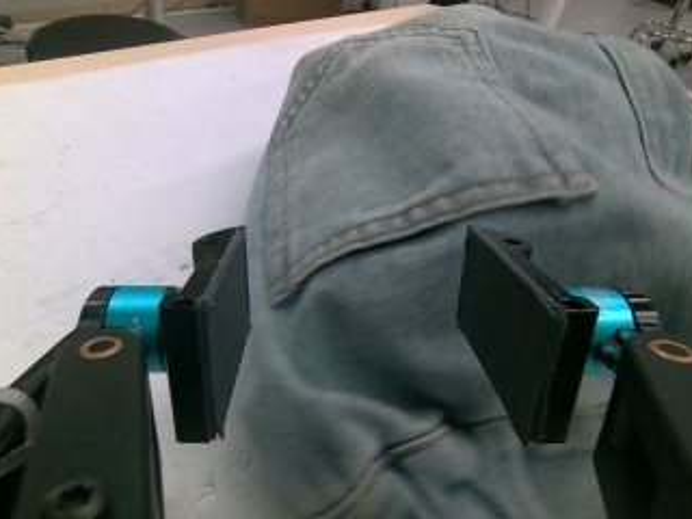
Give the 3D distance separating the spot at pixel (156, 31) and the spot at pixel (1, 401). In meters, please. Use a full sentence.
The distance separating the spot at pixel (156, 31) and the spot at pixel (1, 401) is roughly 1.129 metres.

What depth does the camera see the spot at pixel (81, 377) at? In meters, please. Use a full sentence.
The distance from the camera to the spot at pixel (81, 377) is 0.059 metres.

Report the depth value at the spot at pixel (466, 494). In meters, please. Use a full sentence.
The camera is separated from the spot at pixel (466, 494) by 0.130 metres.

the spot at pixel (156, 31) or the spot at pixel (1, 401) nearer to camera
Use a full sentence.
From the camera's viewpoint, the closer of the spot at pixel (156, 31) and the spot at pixel (1, 401) is the spot at pixel (1, 401).

